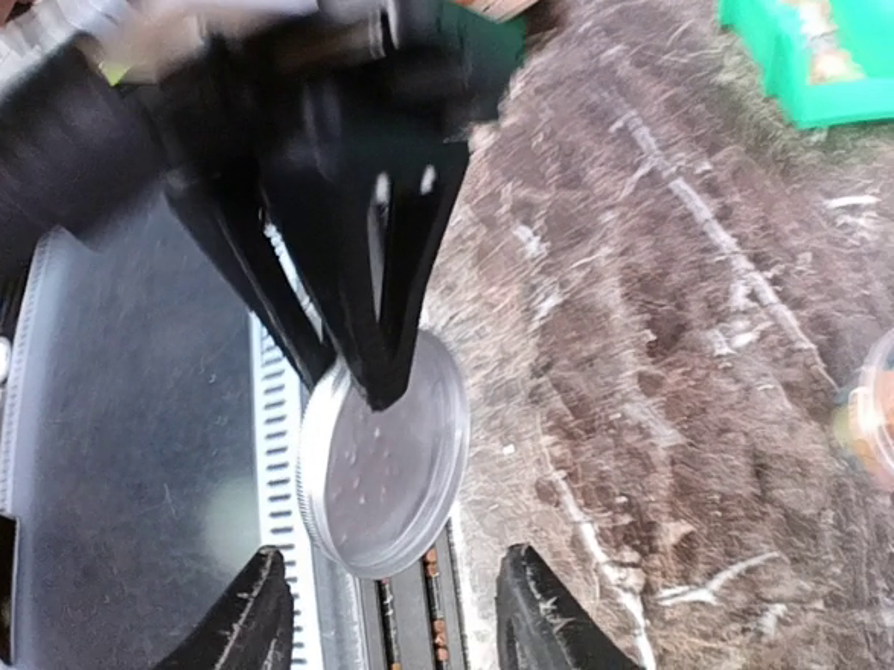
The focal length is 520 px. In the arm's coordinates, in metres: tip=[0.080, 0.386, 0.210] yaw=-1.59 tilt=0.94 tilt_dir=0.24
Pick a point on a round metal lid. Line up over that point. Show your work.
Round metal lid: at (381, 472)
Spot straight below the gripper: (513, 549)
Gap right in the image ≈ -0.024 m
Gap up in the image ≈ 0.028 m
Image right, in the arm's axes = (cos(yaw), sin(yaw)) = (cos(-1.59), sin(-1.59)) = (-0.019, -1.000)
Image up, in the arm's axes = (-sin(yaw), cos(yaw)) = (1.000, -0.019)
Move = gap right × image right + gap up × image up = -0.024 × (-0.019, -1.000) + 0.028 × (1.000, -0.019) = (0.028, 0.023) m
Target = tip + move = (0.080, 0.386) + (0.028, 0.023) = (0.108, 0.409) m
Length of the move = √(0.028² + 0.023²) = 0.036 m
Lined up already (within 0.02 m)? 0.036 ≥ 0.02, so no
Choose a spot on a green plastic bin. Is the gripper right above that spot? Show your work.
Green plastic bin: at (777, 37)
Spot straight below the gripper: (513, 549)
Gap right in the image ≈ 0.232 m
Gap up in the image ≈ 0.281 m
Image right, in the arm's axes = (cos(yaw), sin(yaw)) = (cos(-1.59), sin(-1.59)) = (-0.019, -1.000)
Image up, in the arm's axes = (-sin(yaw), cos(yaw)) = (1.000, -0.019)
Move = gap right × image right + gap up × image up = 0.232 × (-0.019, -1.000) + 0.281 × (1.000, -0.019) = (0.277, -0.237) m
Target = tip + move = (0.080, 0.386) + (0.277, -0.237) = (0.357, 0.149) m
Length of the move = √(0.277² + (-0.237)²) = 0.365 m
Lined up (within 0.02 m)? 0.365 ≥ 0.02, so no
